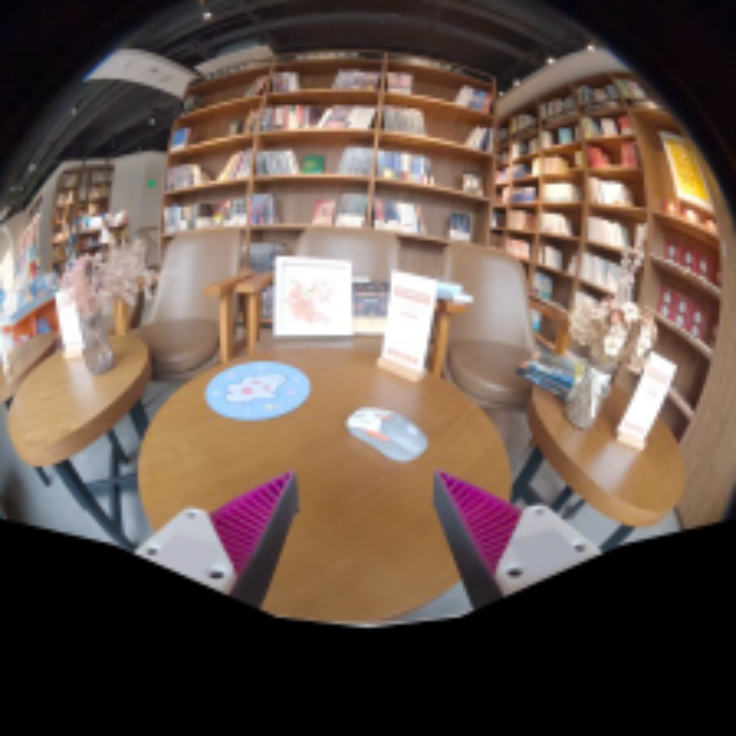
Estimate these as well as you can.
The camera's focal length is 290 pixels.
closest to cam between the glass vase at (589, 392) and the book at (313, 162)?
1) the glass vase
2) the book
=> 1)
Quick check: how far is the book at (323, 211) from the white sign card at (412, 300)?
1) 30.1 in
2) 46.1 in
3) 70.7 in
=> 3)
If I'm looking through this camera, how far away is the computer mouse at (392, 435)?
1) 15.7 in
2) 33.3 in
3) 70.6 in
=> 1)
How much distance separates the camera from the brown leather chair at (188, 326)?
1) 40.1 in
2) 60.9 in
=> 1)
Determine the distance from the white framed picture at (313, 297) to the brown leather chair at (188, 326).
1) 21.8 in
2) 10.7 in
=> 1)
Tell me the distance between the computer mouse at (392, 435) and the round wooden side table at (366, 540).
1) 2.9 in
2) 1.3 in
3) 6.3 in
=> 3)
